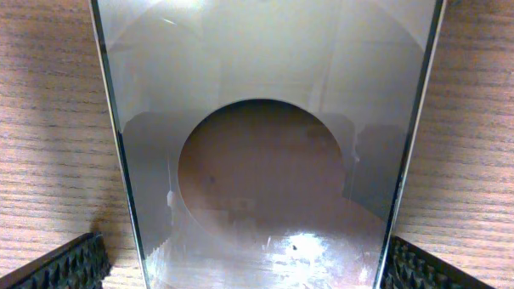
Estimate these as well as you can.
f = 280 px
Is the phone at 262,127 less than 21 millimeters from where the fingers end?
no
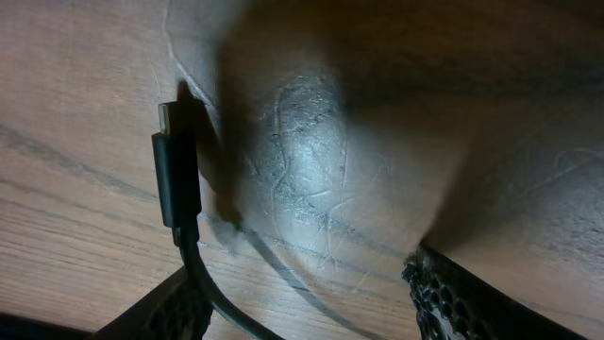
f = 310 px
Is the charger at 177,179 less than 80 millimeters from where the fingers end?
yes
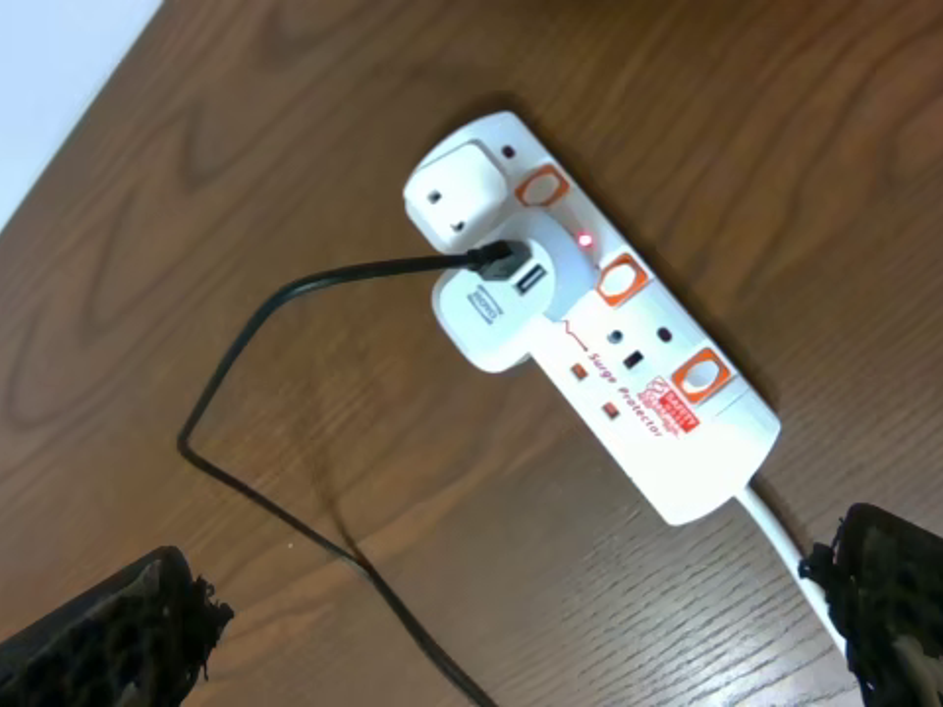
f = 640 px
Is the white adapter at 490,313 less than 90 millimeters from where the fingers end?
no
